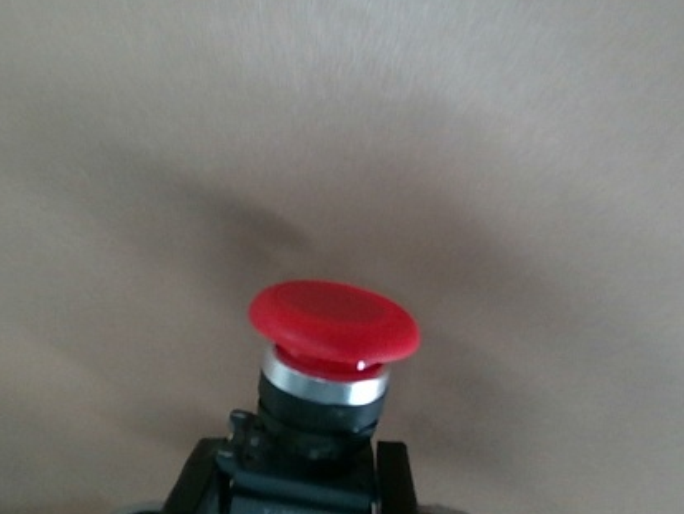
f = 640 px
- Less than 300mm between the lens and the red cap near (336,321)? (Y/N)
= Y.
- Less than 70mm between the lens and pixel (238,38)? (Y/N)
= N.
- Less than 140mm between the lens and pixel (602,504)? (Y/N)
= N.
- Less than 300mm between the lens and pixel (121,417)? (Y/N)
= Y.
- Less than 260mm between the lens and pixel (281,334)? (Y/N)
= Y.
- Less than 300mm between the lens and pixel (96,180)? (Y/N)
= Y.
